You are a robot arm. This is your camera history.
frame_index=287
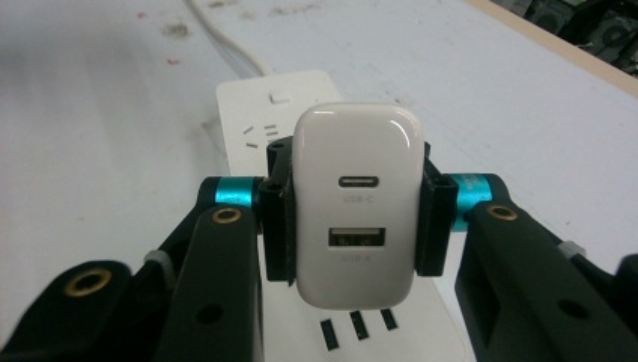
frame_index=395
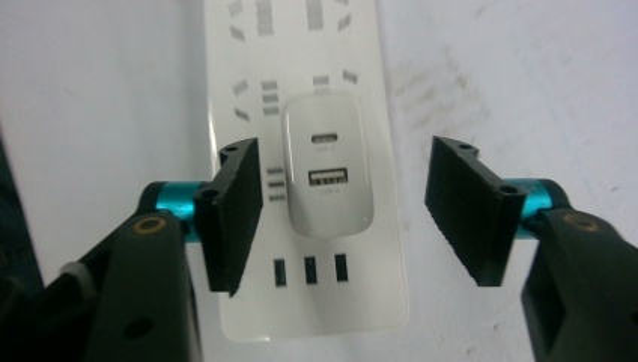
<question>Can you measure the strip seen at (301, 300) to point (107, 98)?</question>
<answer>A straight line from the strip seen at (301, 300) to point (107, 98) would be 16.4 centimeters long.</answer>
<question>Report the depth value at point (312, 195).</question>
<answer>The distance from the camera to point (312, 195) is 15.2 centimeters.</answer>
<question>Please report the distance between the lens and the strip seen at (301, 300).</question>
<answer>Looking through the camera, the strip seen at (301, 300) is about 14.7 centimeters away.</answer>
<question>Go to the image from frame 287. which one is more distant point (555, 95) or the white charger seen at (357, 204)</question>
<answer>For point (555, 95) versus the white charger seen at (357, 204), the deeper object is point (555, 95).</answer>
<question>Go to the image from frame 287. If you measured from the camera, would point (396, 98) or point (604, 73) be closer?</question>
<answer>When point (396, 98) and point (604, 73) are compared by distance to the camera, the closer is point (396, 98).</answer>
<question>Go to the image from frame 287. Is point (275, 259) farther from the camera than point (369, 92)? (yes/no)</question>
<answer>No.</answer>
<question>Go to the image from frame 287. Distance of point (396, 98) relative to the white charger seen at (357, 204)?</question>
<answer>Between the white charger seen at (357, 204) and point (396, 98), the distance is 21.9 centimeters.</answer>
